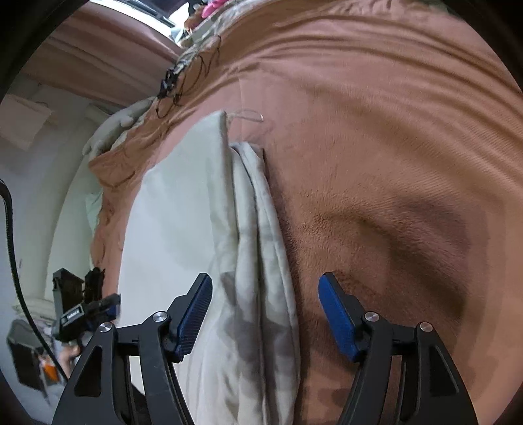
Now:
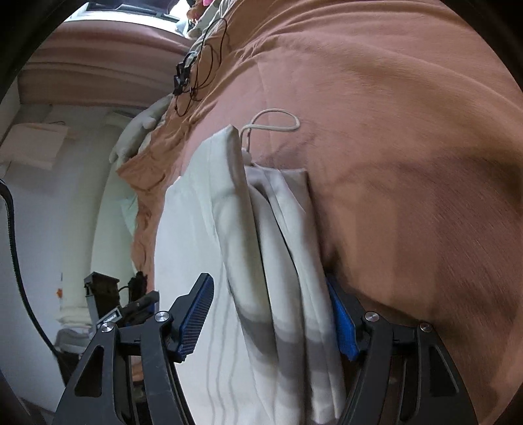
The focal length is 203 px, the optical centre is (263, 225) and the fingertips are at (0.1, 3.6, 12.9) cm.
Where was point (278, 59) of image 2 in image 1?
[256, 79]
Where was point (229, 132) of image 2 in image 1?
[223, 113]
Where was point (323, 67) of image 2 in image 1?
[285, 88]
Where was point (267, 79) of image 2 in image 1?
[245, 93]
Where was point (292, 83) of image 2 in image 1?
[263, 98]
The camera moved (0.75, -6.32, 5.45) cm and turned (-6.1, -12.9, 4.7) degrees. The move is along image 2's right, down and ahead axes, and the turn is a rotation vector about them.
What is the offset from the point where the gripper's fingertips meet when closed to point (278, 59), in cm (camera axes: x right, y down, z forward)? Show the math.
In image 1: (256, 79)
Lens distortion: too large to triangulate
Estimated depth ≈ 18.5 cm
Right of the camera ≈ 1.8 cm
Down from the camera ≈ -20.3 cm
Offset = (right, down, depth) − fingertips = (1.8, -20.3, 18.5) − (0.1, 3.6, 12.9) = (1.7, -23.9, 5.6) cm
Would closing now pinch that exact spot? no
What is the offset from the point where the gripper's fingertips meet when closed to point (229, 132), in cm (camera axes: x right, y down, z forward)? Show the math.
In image 1: (223, 113)
Lens distortion: too large to triangulate
Estimated depth ≈ 11.1 cm
Right of the camera ≈ -2.0 cm
Down from the camera ≈ -5.6 cm
Offset = (right, down, depth) − fingertips = (-2.0, -5.6, 11.1) − (0.1, 3.6, 12.9) = (-2.1, -9.2, -1.8) cm
Would closing now pinch that exact spot? no
